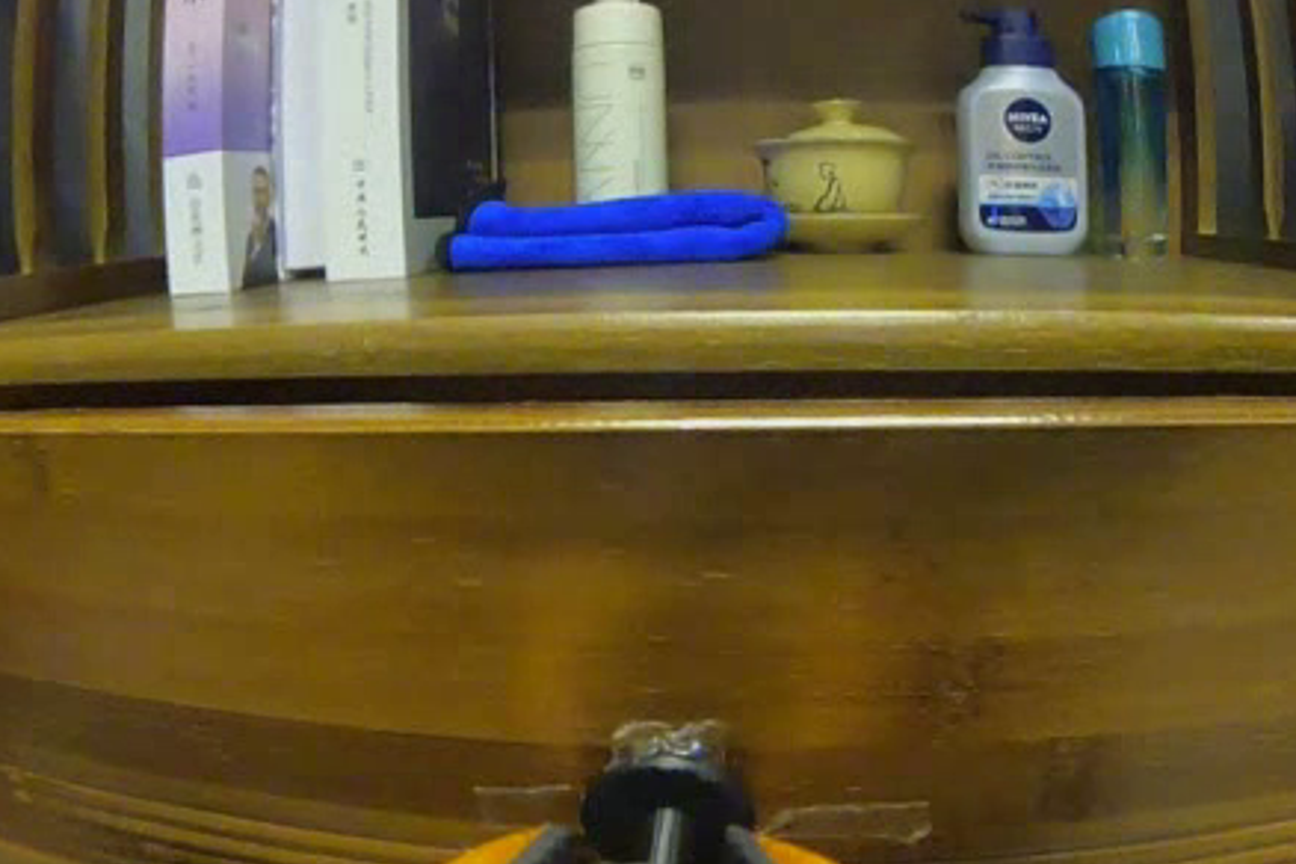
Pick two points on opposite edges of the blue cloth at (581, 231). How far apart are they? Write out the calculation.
Actual span ≈ 13.6 cm
Edge pixels: (450, 237), (784, 223)
Apparent span = √((784 - 450)² + (237 - 223)²) = 334 px
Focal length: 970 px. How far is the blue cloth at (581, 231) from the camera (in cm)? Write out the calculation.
Distance = focal length × actual span / apparent span = 970 × 13.6 / 334 = 39.5 cm
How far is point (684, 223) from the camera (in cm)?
38.6
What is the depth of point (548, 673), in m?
0.172
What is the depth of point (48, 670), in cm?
18.0
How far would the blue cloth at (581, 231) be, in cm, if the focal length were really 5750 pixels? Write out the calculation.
Distance = focal length × actual span / apparent span = 5750 × 13.6 / 334 = 234.1 cm
